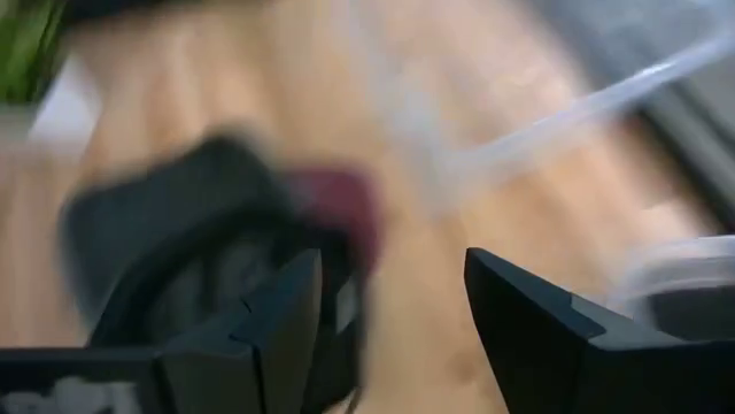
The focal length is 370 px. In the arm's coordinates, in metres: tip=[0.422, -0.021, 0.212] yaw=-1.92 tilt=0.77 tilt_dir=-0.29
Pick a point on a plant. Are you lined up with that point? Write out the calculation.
Plant: pixel (29, 21)
Spot straight below the gripper: (395, 336)
Gap right in the image ≈ -0.299 m
Gap up in the image ≈ 0.240 m
Image right, in the arm's axes = (cos(yaw), sin(yaw)) = (cos(-1.92), sin(-1.92)) = (-0.342, -0.940)
Image up, in the arm's axes = (-sin(yaw), cos(yaw)) = (0.940, -0.342)
Move = gap right × image right + gap up × image up = -0.299 × (-0.342, -0.940) + 0.240 × (0.940, -0.342) = (0.328, 0.199) m
New position = tip + move = (0.422, -0.021) + (0.328, 0.199) = (0.750, 0.178) m
Distance to move = √(0.328² + 0.199²) = 0.384 m
Lined up (within 0.02 m)? 0.384 ≥ 0.02, so no
